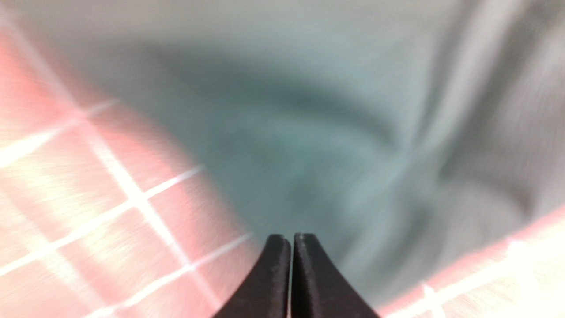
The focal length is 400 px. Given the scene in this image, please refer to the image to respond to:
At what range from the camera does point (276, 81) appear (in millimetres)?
168

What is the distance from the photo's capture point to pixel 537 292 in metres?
0.22

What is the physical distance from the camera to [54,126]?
0.543ft

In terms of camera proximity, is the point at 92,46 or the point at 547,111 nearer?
the point at 92,46

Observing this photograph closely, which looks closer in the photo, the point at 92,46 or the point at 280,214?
the point at 92,46

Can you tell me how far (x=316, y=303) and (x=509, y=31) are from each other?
0.15 m

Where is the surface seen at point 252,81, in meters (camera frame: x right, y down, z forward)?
(-0.013, -0.035, 0.167)

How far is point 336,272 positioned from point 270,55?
10.2 cm

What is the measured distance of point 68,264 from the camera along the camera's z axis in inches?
7.38

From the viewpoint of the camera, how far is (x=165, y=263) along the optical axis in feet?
0.63

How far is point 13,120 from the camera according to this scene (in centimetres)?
16.2

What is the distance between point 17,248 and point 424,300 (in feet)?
0.66

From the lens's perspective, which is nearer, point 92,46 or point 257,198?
point 92,46

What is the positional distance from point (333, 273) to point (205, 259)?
117mm

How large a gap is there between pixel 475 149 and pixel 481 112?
1.8 cm

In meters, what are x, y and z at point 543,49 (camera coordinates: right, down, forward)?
(0.114, -0.051, 0.176)

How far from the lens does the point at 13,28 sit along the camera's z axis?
0.15 m

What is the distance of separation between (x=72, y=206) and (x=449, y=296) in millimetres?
193

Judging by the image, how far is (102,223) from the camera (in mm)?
182

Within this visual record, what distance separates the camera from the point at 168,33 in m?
0.16

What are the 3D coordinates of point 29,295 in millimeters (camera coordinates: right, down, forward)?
(-122, 63, 192)
